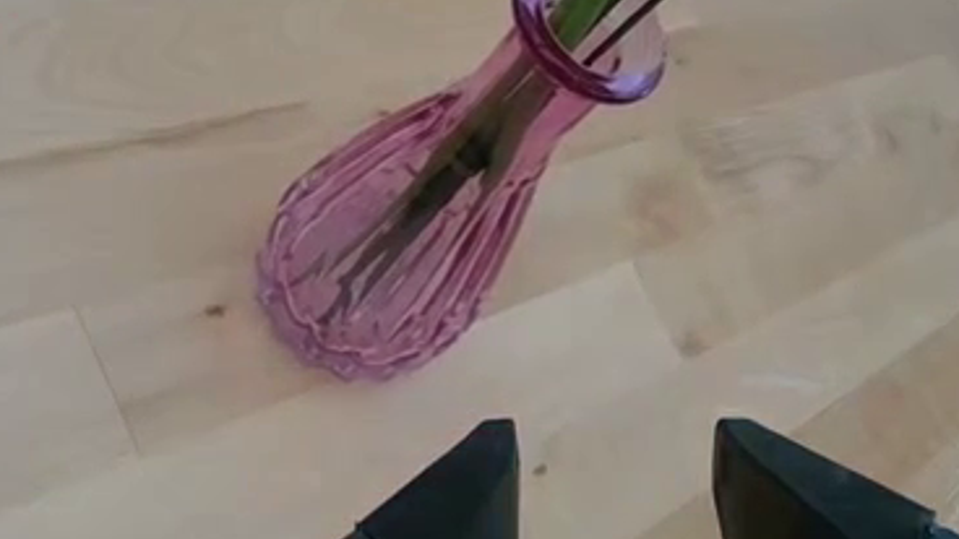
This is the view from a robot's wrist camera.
(1) wrist camera vertical offset from the tool axis to the pink vase seen at <431, 214>
(Unit: centimetres)
Solution: Up by 0.9 centimeters
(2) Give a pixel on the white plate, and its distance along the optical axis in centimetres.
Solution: The camera can't see the white plate from here.
